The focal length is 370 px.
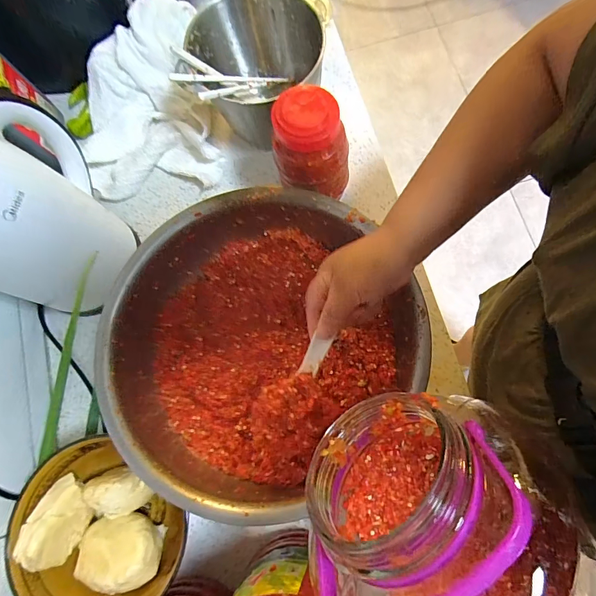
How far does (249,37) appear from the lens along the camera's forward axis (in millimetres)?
585

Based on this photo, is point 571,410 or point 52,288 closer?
point 571,410

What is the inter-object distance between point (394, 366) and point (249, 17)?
53.4 cm

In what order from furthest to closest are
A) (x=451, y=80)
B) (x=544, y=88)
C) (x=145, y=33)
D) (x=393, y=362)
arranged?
(x=451, y=80) > (x=145, y=33) > (x=393, y=362) > (x=544, y=88)

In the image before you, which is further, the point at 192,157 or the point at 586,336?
the point at 192,157

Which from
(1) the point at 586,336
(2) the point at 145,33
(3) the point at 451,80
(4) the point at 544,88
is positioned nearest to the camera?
(1) the point at 586,336

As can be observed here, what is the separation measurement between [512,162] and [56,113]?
69.5 cm

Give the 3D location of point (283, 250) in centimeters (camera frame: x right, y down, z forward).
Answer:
(-1.7, -6.6, 53.4)

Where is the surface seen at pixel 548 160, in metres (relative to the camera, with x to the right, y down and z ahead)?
(0.203, -0.110, 0.285)

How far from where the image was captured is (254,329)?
20.22 inches

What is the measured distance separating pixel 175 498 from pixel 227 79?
1.726 ft

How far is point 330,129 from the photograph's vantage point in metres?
0.441

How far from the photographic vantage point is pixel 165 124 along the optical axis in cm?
62.0

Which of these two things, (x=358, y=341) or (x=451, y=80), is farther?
(x=451, y=80)

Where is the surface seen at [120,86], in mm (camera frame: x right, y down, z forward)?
(-271, -329, 631)

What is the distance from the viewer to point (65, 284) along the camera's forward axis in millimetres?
514

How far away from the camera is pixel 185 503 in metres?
0.387

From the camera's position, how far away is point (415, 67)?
1.593 meters

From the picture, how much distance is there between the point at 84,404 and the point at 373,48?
1643mm

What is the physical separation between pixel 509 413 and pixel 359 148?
1.482 ft

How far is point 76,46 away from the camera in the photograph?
0.655 m

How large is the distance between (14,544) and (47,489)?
0.056 m

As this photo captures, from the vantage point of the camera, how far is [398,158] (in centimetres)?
142.4
